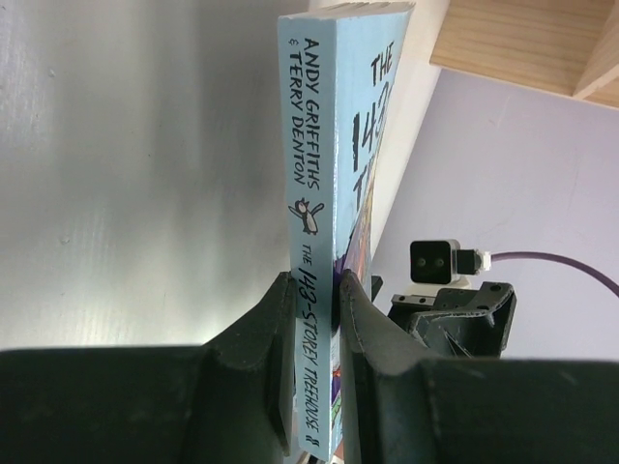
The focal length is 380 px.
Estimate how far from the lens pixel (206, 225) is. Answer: Pixel (206, 225) sits about 195 millimeters away.
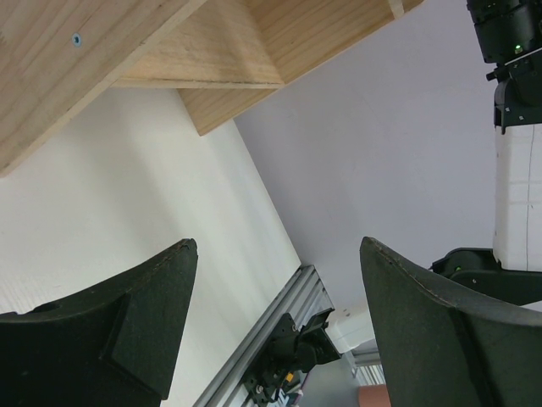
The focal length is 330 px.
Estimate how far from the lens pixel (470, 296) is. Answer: Pixel (470, 296) sits about 81 millimeters away.
